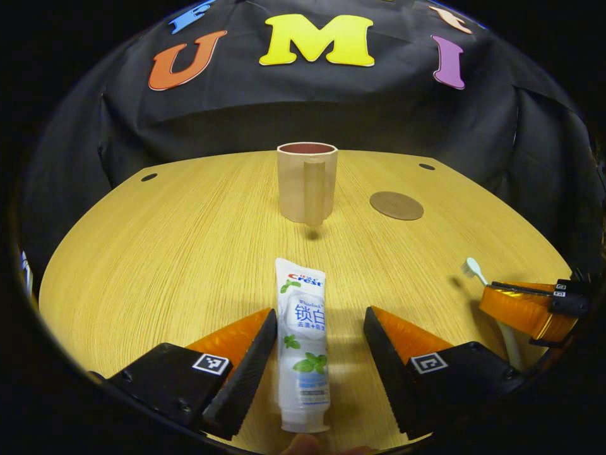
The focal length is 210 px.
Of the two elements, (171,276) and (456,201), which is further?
(456,201)

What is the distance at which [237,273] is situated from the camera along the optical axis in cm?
18.2

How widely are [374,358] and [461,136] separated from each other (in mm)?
841

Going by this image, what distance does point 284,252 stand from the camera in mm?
207

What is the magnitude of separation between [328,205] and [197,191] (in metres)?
0.248

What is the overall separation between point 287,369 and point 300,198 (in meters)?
0.192

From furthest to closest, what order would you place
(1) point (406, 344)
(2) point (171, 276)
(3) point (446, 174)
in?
(3) point (446, 174)
(2) point (171, 276)
(1) point (406, 344)

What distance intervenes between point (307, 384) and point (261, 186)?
1.059 ft

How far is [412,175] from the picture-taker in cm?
39.3

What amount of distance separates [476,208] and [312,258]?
34.9 cm

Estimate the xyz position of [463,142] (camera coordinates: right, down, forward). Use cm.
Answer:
(59.6, -38.1, 52.2)

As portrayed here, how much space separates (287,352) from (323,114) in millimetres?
583

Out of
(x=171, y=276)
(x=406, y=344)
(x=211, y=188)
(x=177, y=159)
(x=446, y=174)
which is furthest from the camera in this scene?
(x=177, y=159)

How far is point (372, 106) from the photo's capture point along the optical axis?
18.04 inches

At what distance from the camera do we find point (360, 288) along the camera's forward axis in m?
0.167

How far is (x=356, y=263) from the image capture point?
0.192 metres

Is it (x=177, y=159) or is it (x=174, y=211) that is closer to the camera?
(x=174, y=211)

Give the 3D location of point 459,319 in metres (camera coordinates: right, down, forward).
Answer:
(0.141, 0.096, 0.125)

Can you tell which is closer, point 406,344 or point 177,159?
point 406,344

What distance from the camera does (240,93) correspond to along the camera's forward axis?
42.1 centimetres

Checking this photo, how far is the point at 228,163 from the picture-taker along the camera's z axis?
456 millimetres

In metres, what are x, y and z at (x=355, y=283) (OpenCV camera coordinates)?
(0.047, 0.057, 0.172)

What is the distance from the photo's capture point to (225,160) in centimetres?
47.9
